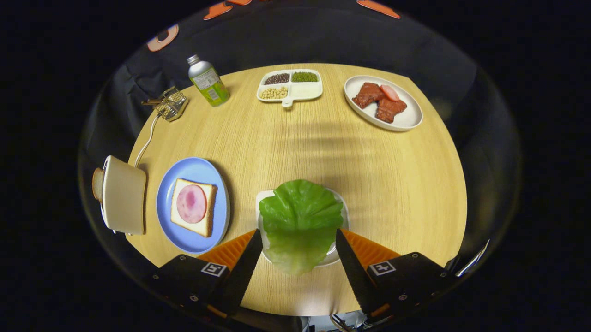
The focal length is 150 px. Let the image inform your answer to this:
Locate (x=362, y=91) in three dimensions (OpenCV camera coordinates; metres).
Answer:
(0.144, -0.215, 0.281)

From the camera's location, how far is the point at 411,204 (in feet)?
0.682

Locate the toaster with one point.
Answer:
(121, 193)

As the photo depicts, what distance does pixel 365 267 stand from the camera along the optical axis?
7.4 centimetres

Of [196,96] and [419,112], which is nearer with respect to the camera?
[419,112]

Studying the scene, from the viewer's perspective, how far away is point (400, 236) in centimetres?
19.0

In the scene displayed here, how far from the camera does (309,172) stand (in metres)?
0.249

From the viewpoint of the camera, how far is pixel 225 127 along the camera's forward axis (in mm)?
307

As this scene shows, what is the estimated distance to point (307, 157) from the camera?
0.851 ft

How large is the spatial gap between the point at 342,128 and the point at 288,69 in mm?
291

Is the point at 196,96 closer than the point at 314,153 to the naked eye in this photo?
No

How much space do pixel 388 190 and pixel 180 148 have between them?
1.572 ft

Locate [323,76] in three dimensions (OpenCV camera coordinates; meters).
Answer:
(0.068, -0.314, 0.347)

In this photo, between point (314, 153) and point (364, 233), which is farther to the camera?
point (314, 153)

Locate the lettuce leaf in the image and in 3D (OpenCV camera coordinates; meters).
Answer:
(300, 221), at (0.001, 0.079, 0.201)

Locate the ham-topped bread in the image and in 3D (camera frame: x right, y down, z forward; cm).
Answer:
(193, 206), at (-19.2, 7.2, 21.7)

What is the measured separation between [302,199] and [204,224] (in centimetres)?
17.9

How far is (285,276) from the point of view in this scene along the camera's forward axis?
195 mm

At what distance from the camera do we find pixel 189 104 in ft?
1.219

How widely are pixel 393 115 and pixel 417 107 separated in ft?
0.328
